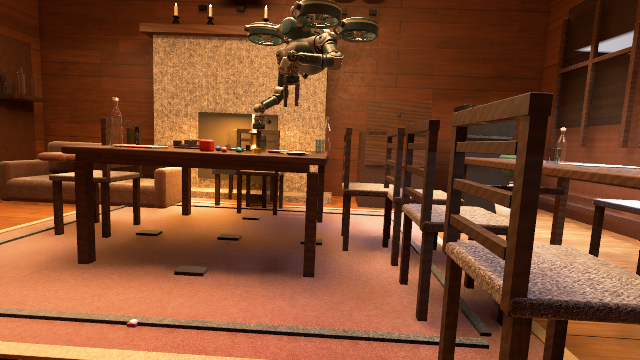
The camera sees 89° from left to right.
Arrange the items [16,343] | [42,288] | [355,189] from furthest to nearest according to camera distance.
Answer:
[355,189], [42,288], [16,343]

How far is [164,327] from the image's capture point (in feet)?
4.751

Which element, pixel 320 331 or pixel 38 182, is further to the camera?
pixel 38 182

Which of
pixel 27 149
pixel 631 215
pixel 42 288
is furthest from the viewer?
pixel 27 149

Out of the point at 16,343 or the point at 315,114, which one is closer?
the point at 16,343

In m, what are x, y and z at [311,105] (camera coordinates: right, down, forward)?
(-0.126, -1.105, 4.865)

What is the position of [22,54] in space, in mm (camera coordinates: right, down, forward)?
(-4484, -1891, 4944)

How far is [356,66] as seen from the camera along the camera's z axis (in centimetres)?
521.3

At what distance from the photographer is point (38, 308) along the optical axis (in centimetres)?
156.1

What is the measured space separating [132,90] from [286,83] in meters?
4.871

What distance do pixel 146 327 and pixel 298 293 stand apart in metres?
0.753

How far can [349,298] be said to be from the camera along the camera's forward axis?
1801mm

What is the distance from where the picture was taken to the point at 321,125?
4890mm

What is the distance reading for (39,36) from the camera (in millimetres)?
5374

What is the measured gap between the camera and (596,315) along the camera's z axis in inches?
29.79

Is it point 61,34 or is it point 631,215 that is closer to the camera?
point 631,215

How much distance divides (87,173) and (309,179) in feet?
4.616

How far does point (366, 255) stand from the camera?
252.2 centimetres

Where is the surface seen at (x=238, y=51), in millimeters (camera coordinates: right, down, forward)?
(-1199, -1890, 4826)

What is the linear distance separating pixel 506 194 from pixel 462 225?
0.285m

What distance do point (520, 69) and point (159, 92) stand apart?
218.87 inches

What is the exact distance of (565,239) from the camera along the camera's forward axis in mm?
3305

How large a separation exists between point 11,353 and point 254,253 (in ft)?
4.606
